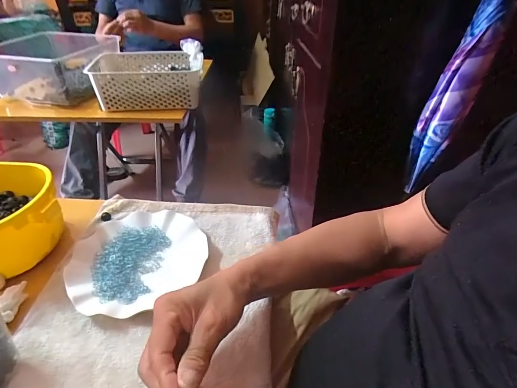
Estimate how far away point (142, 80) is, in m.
0.928
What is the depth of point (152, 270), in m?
0.455
